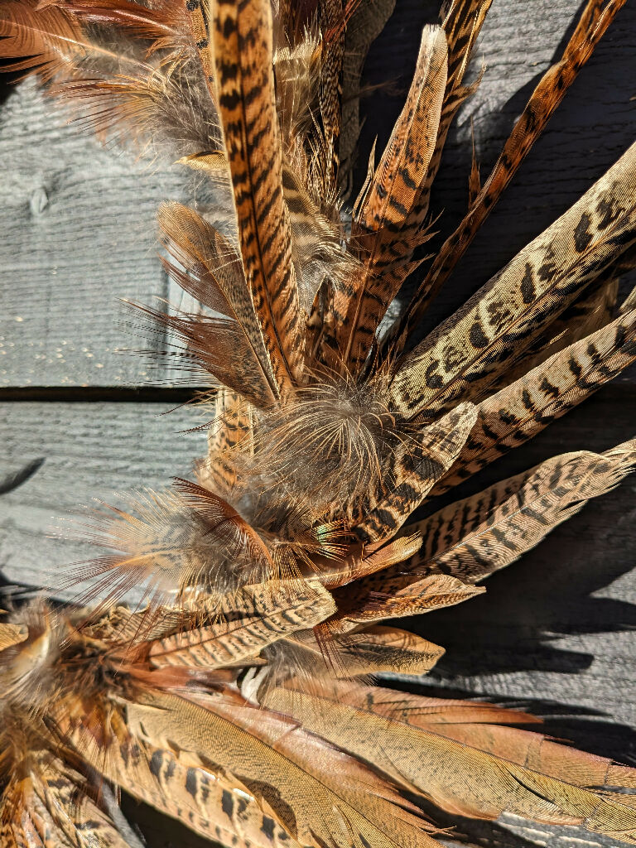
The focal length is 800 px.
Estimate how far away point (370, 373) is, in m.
0.321
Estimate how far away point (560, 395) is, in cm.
29.0
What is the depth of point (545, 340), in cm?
30.6
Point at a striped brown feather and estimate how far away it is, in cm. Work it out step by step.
Position in the image: (392, 203)
Endpoints: (349, 368), (440, 30)
Size in the image = sqrt((440 - 349)^2 + (368 - 30)^2) = 350 px
True size: about 12.5 cm
Distance from the camera = focal length * true size / size in the image = 800 * 12.5 / 350 = 28.6 cm
